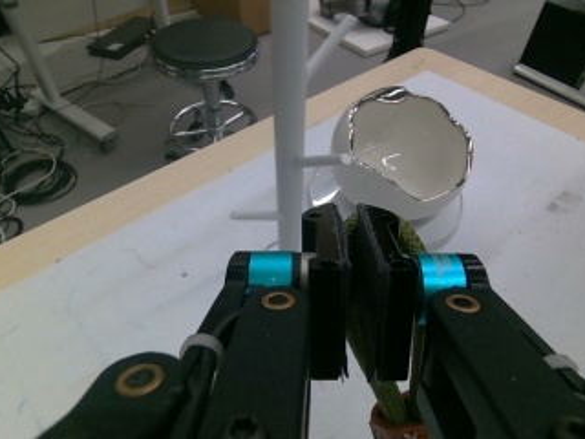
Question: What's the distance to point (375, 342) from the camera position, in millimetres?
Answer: 82 mm

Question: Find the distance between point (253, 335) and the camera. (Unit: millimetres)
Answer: 62 mm

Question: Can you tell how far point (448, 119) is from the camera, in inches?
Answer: 15 in

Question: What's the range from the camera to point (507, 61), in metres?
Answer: 2.13 m

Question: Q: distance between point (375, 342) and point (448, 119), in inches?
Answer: 14 in

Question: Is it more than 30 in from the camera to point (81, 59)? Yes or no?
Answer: yes

